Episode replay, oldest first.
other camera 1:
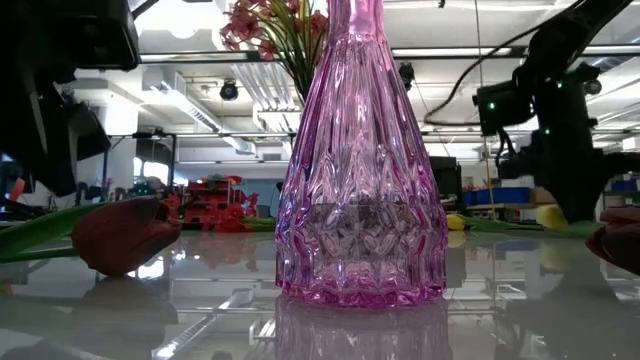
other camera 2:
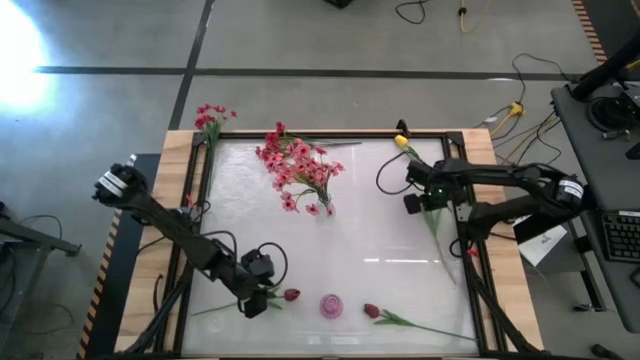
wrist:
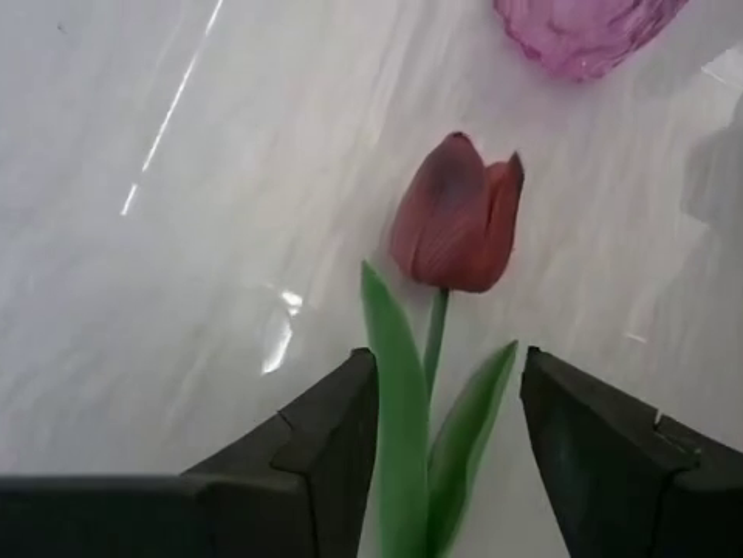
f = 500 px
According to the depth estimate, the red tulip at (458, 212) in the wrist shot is 6 in from the camera.
